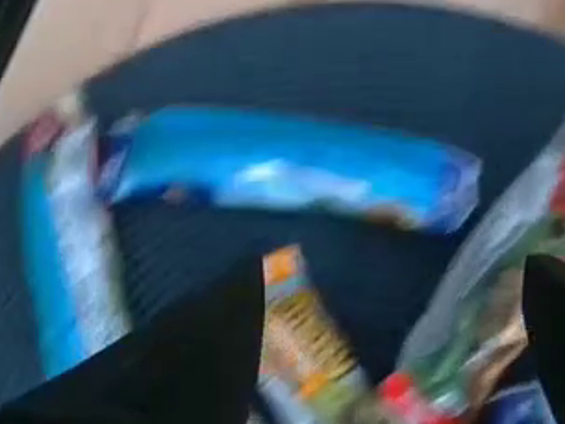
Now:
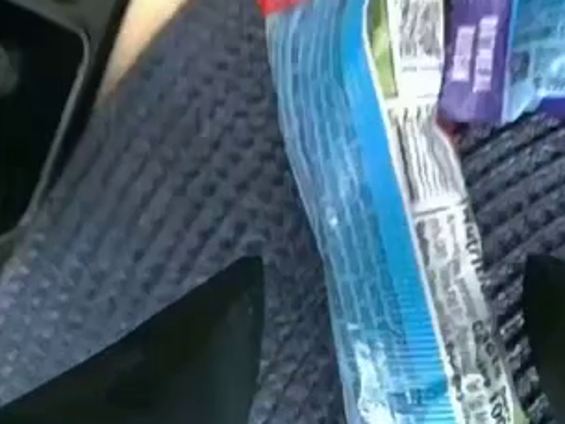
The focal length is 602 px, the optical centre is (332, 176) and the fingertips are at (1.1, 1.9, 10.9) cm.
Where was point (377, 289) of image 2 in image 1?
[51, 282]
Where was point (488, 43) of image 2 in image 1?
[117, 165]
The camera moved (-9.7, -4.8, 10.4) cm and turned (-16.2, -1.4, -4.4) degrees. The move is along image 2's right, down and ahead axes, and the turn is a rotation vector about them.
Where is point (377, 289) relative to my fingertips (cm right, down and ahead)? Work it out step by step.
Match in image 1: (51, 282)
Lens distortion: small
Corrected for the turn = (51, 282) rotated by (16.2, 1.4, 4.4) degrees = (69, 89)
Parallax in x = 69 - 377 = -308 px
Pixels from centre = 69 - 332 = -263 px
Depth = (focal length * move right - pixels from centre * move ahead) / parallax = (602 * (-9.7) - (-263) * 10.4) / (-308) = (-5839.4 - (-2735.2)) / (-308) = -3104.2 / (-308) = 10.1 cm
Right of the camera = (x - centre x) * depth / focal length = (377 - 332) * 10.1 / 602 = 0.8 cm
Down from the camera = (y - centre y) * depth / focal length = (289 - 176) * 10.1 / 602 = 1.9 cm
From the fingertips = (right, down, depth) - fingertips = (0.8, 1.9, 10.1) - (1.1, 1.9, 10.9) = (-0.3, 0.0, -0.8) cm
Between the fingers? yes
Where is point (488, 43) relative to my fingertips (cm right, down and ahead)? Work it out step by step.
Match in image 1: (117, 165)
Lens distortion: small
Corrected for the turn = (117, 165) rotated by (16.2, 1.4, 4.4) degrees = (131, -27)
Parallax in x = 131 - 488 = -357 px
Pixels from centre = 131 - 332 = -201 px
Depth = (focal length * move right - pixels from centre * move ahead) / parallax = (602 * (-9.7) - (-201) * 10.4) / (-357) = (-5839.4 - (-2090.4)) / (-357) = -3749 / (-357) = 10.5 cm
Right of the camera = (x - centre x) * depth / focal length = (488 - 332) * 10.5 / 602 = 2.7 cm
Down from the camera = (y - centre y) * depth / focal length = (43 - 176) * 10.5 / 602 = -2.3 cm
From the fingertips = (right, down, depth) - fingertips = (2.7, -2.3, 10.5) - (1.1, 1.9, 10.9) = (1.6, -4.2, -0.4) cm
Between the fingers? no
